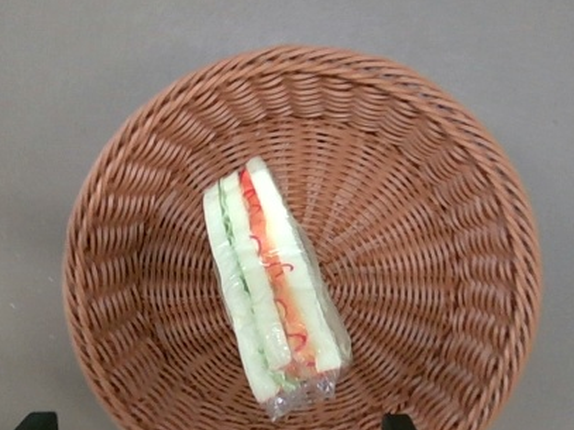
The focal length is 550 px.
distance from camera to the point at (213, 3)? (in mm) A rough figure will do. 371 mm
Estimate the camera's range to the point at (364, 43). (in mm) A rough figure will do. 373 mm
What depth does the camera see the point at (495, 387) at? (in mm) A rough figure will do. 333 mm
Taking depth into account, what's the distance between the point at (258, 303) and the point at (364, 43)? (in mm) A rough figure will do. 195 mm
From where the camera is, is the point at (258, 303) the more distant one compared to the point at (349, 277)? no
